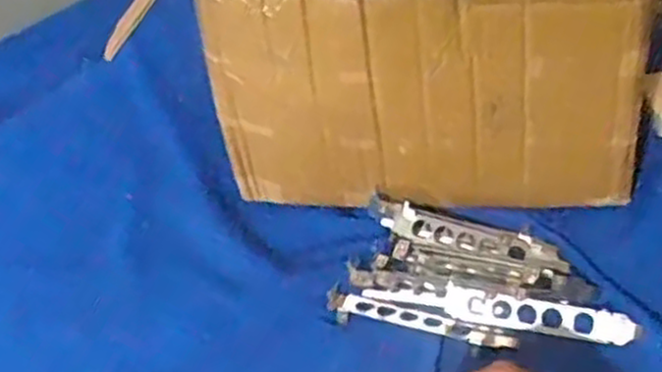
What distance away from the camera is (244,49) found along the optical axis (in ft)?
1.58

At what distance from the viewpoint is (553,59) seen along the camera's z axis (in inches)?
17.98

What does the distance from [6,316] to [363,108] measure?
11.25 inches

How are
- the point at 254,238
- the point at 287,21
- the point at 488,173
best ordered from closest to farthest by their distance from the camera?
the point at 287,21 < the point at 488,173 < the point at 254,238

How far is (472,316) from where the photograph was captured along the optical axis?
0.49 m

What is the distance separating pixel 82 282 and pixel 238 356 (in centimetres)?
14.3

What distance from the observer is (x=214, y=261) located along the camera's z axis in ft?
1.86

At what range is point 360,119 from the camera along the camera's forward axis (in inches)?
19.77

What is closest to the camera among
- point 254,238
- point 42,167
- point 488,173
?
point 488,173

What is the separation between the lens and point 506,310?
19.13 inches

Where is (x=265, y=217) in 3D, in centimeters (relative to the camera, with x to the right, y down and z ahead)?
(-4.8, 2.3, 58.6)

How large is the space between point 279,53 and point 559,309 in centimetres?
23.6

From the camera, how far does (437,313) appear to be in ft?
1.63

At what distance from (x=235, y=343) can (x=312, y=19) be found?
214 mm

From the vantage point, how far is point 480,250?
20.33 inches

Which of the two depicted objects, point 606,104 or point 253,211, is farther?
point 253,211

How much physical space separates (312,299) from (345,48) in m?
0.17

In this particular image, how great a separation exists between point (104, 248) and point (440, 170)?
261mm

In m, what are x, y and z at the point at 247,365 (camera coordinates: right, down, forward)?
(-0.052, 0.112, 0.498)

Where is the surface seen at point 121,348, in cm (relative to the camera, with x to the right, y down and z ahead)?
(-13.6, 10.6, 52.4)

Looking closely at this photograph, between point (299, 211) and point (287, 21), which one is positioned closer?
point (287, 21)

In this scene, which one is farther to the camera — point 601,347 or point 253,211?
point 253,211

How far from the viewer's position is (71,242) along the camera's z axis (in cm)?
60.2
